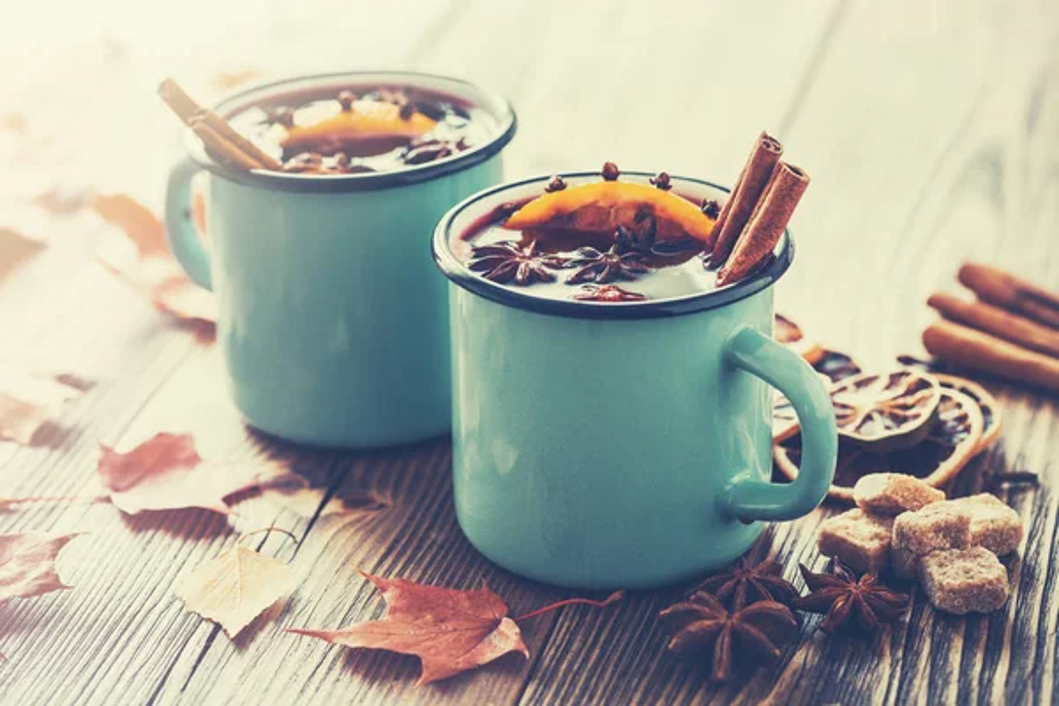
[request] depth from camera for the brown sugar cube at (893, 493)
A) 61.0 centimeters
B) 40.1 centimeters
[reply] A
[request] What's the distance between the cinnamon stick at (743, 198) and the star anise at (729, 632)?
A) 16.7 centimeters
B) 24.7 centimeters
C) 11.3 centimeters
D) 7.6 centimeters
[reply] C
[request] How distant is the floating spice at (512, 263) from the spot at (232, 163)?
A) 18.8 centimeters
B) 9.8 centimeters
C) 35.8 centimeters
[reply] B
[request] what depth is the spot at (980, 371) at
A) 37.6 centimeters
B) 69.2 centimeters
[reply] B
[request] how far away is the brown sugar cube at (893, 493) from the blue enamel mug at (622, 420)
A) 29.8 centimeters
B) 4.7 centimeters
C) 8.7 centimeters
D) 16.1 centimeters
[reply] C
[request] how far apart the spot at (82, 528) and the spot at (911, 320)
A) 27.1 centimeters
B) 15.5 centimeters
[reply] A
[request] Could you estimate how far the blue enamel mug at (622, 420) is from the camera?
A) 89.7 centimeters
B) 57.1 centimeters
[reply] B
